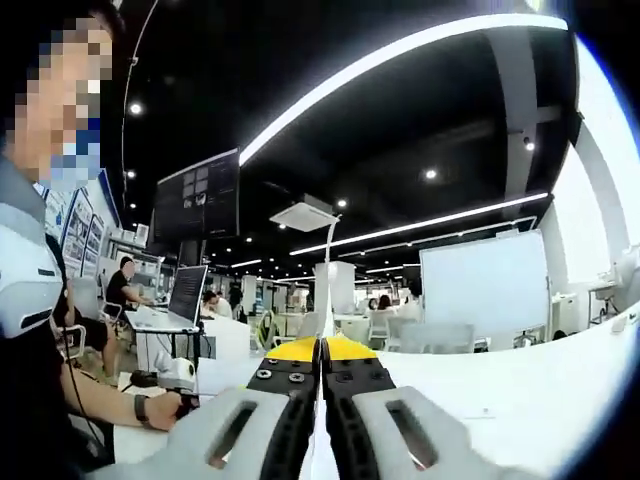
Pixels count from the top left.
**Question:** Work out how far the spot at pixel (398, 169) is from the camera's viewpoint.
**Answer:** roughly 2.92 metres

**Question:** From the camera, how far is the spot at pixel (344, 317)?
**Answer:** roughly 3.85 metres

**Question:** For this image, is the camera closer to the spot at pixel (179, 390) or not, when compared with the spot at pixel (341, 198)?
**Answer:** yes

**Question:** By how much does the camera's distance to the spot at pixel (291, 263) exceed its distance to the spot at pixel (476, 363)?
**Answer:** roughly 4.69 metres

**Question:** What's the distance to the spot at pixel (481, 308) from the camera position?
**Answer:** roughly 0.93 metres

